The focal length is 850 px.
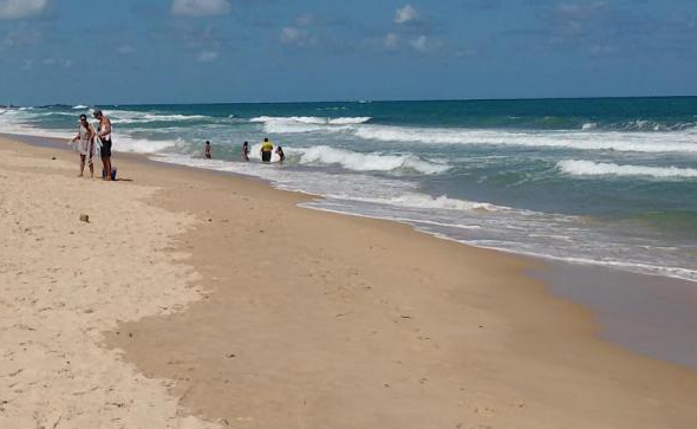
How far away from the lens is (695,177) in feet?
86.7

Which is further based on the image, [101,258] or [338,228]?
[338,228]

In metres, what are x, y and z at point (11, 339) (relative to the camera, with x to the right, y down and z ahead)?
(-2.74, 1.04, 6.63)

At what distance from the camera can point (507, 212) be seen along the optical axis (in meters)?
19.5

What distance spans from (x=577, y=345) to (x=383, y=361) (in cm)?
235

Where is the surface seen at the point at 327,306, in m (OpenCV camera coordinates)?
(-0.25, 0.98, 9.28)

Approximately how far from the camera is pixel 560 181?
85.1 feet

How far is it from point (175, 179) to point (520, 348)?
16.6 metres

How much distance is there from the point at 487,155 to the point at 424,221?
20124mm

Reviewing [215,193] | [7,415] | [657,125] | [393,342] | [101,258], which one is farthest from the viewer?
[657,125]

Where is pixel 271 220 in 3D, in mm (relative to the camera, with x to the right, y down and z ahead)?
(-1447, 112, 15724)

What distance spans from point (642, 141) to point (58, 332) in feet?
135

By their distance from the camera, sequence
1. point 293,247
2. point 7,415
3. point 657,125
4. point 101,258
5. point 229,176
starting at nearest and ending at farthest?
point 7,415
point 101,258
point 293,247
point 229,176
point 657,125

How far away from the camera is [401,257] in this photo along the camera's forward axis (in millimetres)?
12967

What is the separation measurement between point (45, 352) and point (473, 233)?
10681 mm

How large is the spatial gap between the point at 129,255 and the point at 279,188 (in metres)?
12.6

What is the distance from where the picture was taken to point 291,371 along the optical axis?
693 centimetres

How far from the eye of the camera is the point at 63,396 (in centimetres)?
563

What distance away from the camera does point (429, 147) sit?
42.7 meters

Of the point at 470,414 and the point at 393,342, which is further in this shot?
the point at 393,342

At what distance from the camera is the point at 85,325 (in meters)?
7.39

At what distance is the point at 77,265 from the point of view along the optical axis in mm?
9677

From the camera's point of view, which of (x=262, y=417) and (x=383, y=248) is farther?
(x=383, y=248)
